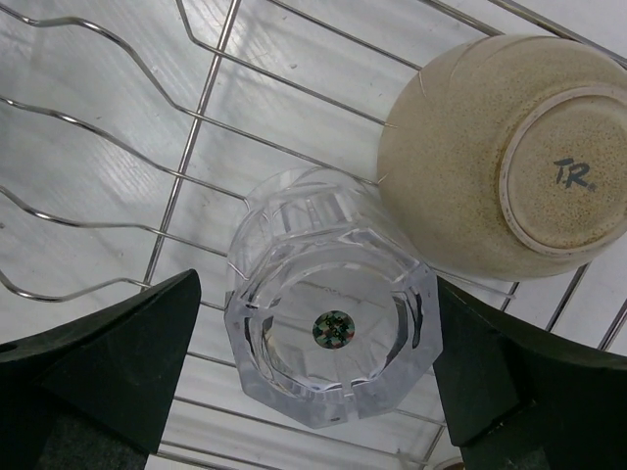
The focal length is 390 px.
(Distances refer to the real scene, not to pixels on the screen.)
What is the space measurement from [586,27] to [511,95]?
123 mm

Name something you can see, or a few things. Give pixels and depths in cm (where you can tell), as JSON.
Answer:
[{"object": "speckled bowl", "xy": [471, 147], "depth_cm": 13.7}, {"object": "upturned glass", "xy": [328, 332]}]

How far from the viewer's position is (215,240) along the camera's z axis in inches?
8.66

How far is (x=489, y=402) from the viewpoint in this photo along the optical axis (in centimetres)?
8.6

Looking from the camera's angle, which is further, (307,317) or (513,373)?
(307,317)

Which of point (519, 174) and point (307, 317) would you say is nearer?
point (307, 317)

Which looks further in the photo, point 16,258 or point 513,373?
point 16,258

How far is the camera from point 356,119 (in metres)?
0.209

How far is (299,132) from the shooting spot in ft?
0.682

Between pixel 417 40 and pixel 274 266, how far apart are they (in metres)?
0.158

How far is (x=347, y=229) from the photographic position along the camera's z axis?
0.105m

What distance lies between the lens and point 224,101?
201mm

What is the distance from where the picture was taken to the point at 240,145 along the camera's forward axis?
0.681 ft

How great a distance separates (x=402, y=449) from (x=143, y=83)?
282 mm

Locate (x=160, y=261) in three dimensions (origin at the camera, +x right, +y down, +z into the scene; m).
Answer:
(-0.093, 0.017, 0.221)

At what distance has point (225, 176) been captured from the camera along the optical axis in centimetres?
21.1

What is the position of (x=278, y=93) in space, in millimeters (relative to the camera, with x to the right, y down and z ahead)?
(-22, -73, 202)

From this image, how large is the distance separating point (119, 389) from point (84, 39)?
0.587 feet
